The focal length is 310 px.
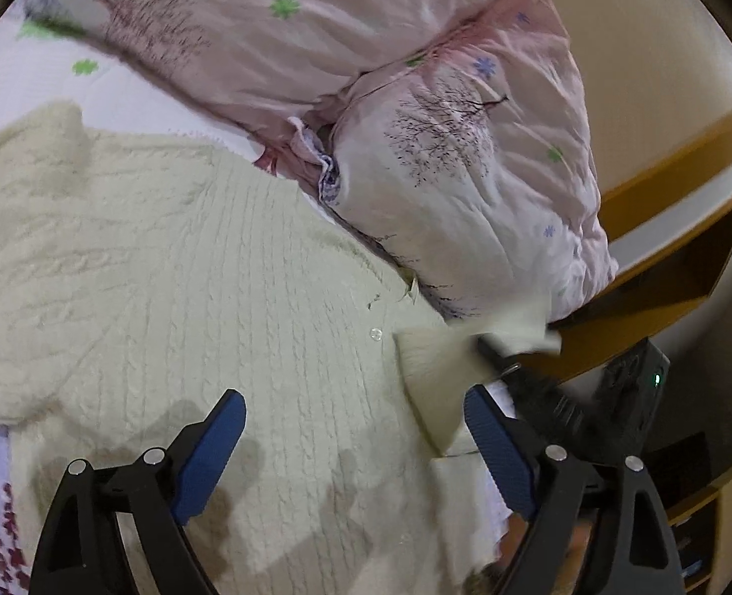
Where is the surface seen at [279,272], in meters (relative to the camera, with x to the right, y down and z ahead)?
(-0.060, -0.018, 0.207)

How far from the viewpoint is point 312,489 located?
0.469ft

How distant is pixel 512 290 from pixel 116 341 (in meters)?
0.44

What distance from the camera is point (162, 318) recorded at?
0.392 ft

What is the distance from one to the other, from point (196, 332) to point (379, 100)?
26.9cm

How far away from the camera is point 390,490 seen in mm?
188

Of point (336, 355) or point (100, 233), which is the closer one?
point (100, 233)

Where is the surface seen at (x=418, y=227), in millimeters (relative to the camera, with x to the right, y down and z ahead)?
(57, -77, 328)

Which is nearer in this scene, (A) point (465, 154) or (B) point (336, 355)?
(B) point (336, 355)

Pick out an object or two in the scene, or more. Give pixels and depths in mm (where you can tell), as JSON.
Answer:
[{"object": "pink flowered quilt", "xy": [408, 109], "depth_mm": 260}, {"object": "cream cable-knit sweater", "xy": [183, 263]}]

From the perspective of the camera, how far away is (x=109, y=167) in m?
0.12

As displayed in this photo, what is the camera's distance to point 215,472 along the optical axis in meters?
0.07

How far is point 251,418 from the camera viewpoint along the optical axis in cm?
13.8

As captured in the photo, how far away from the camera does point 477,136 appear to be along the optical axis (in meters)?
0.27

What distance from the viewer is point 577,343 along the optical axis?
150.4 cm

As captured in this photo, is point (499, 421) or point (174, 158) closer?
point (499, 421)

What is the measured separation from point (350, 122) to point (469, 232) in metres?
0.18
